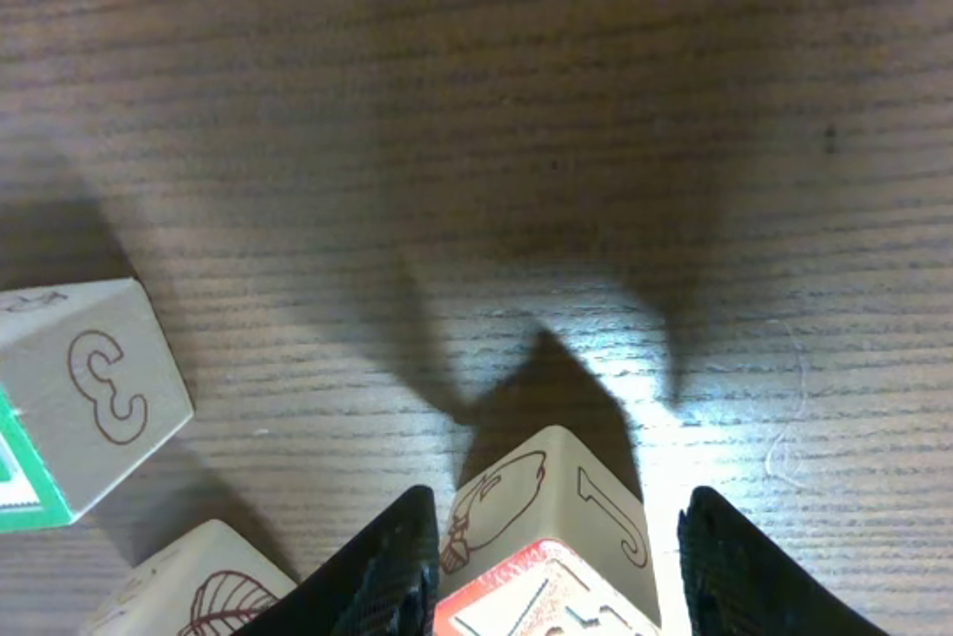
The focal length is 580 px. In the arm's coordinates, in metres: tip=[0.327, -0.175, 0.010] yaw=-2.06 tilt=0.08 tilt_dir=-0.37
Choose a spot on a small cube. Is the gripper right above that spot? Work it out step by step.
Small cube: pixel (542, 495)
Spot straight below the gripper: (549, 521)
Error right in the picture ≈ -0.001 m
Error up in the picture ≈ 0.005 m
Picture right, in the arm's axes = (cos(yaw), sin(yaw)) = (cos(-2.06), sin(-2.06)) = (-0.470, -0.883)
Picture up, in the arm's axes = (-sin(yaw), cos(yaw)) = (0.883, -0.470)
Move = error right × picture right + error up × picture up = -0.001 × (-0.470, -0.883) + 0.005 × (0.883, -0.470) = (0.005, -0.001) m
New position = tip + move = (0.327, -0.175) + (0.005, -0.001) = (0.332, -0.176) m
Distance to move = √(0.005² + (-0.001)²) = 0.005 m
Lined up (within 0.02 m)? 0.005 < 0.02, so yes
